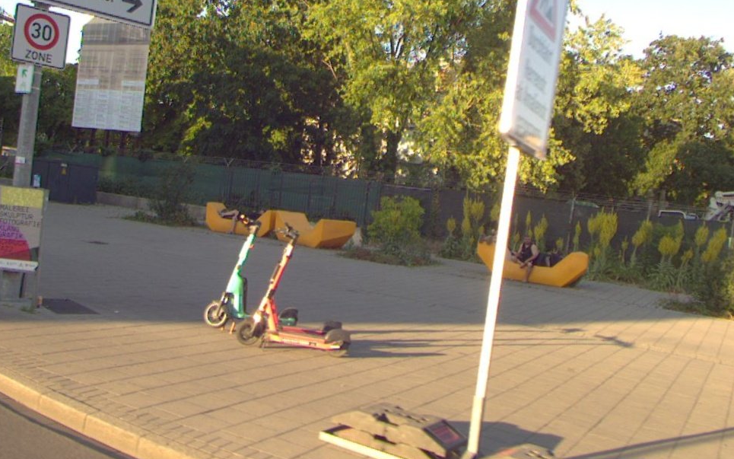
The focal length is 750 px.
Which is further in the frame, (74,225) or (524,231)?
(524,231)

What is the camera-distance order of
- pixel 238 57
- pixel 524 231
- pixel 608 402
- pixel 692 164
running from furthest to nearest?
pixel 692 164 → pixel 238 57 → pixel 524 231 → pixel 608 402

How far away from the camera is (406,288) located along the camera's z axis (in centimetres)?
1585

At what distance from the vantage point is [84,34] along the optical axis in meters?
39.5

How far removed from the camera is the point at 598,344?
11596 millimetres

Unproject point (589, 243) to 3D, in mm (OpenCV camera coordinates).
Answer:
(7608, 435, 26693)

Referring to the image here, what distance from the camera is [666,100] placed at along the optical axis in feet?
272

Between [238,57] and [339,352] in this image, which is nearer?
[339,352]

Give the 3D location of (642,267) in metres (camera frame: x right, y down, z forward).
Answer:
(8.35, 1.11, 23.90)

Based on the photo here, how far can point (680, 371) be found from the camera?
10108 millimetres

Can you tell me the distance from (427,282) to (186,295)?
804 cm

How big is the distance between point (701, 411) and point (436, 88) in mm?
43513

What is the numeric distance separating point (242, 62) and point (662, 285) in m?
26.2

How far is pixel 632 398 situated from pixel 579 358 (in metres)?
2.16

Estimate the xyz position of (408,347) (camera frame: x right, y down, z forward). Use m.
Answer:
(0.46, 1.32, 8.87)

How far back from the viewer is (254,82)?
41781 millimetres

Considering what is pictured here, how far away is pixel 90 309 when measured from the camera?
8.15m

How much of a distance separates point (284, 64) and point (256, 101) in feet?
8.44

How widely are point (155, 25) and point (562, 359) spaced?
6.26 metres

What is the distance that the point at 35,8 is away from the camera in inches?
309

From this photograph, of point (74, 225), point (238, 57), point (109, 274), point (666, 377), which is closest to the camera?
point (666, 377)

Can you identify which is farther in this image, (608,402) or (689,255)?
(689,255)

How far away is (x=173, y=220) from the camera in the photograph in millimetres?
26396
